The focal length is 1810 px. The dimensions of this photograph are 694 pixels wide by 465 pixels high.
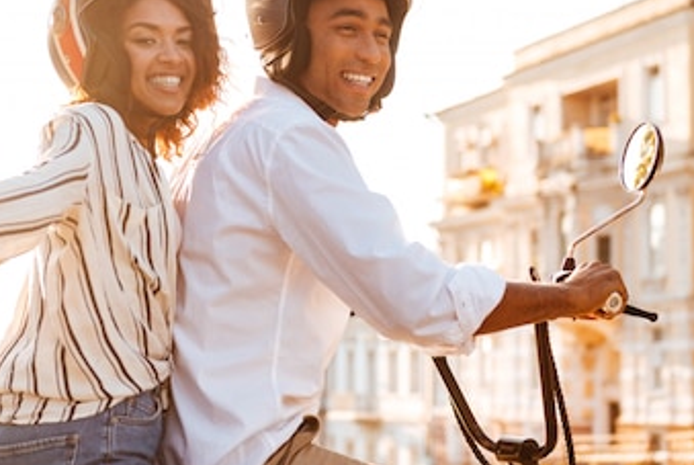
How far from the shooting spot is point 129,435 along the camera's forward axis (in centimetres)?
324

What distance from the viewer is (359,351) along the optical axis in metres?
72.0

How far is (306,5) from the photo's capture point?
3.62 meters

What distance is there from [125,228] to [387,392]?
66.6 metres

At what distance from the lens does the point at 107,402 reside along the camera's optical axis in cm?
323

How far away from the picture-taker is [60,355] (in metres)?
3.21

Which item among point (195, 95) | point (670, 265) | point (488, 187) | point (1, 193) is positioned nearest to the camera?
point (1, 193)

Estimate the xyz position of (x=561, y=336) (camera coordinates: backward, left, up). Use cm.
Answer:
(-5030, -597, -290)

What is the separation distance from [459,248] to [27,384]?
2229 inches

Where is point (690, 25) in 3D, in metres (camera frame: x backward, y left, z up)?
(-43.87, -8.37, 5.03)

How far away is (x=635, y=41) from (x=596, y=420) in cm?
1029

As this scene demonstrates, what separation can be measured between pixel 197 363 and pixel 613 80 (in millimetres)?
45389

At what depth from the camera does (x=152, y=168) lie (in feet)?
11.1

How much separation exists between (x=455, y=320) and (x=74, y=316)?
0.69 m

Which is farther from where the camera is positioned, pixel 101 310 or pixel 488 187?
pixel 488 187

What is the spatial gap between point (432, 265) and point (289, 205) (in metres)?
0.28

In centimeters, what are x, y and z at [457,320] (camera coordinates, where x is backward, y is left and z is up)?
(-331, -20, -16)

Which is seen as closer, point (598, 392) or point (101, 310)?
point (101, 310)

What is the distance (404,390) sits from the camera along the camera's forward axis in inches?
2676

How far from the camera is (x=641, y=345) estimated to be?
1823 inches

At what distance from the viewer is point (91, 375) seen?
3210 mm

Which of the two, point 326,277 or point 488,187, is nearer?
point 326,277

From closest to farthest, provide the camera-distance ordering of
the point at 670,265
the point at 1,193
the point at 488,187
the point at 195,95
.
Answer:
the point at 1,193
the point at 195,95
the point at 670,265
the point at 488,187
